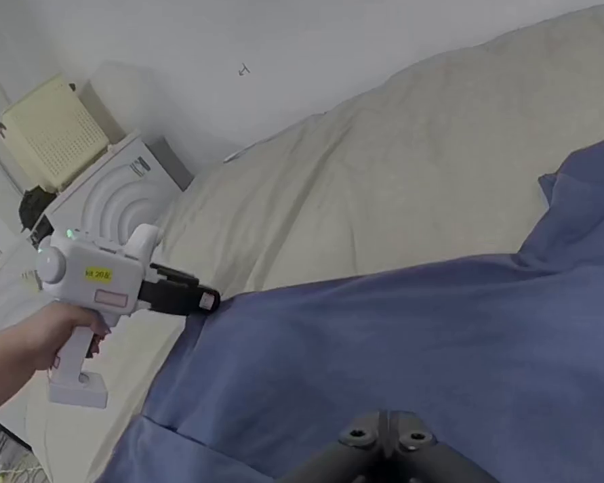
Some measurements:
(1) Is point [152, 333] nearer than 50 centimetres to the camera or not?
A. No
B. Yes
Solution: A. No
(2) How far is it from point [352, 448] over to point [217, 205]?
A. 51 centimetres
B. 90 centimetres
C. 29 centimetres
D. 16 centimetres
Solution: B. 90 centimetres
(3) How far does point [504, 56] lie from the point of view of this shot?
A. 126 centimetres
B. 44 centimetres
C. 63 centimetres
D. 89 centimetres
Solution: C. 63 centimetres
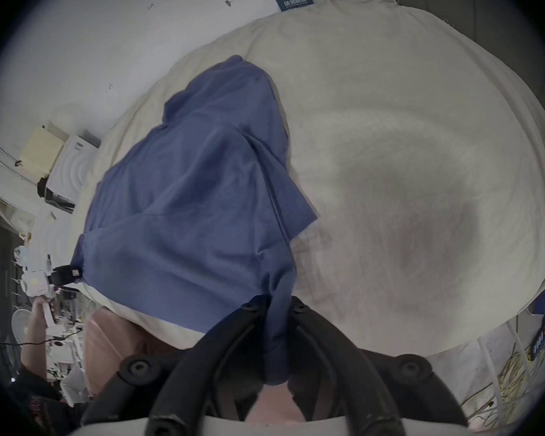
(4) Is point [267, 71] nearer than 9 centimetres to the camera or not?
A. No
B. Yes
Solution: A. No
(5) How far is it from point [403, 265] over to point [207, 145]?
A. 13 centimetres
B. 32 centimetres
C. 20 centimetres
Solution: C. 20 centimetres
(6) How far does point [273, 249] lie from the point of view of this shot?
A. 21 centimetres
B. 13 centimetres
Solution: B. 13 centimetres
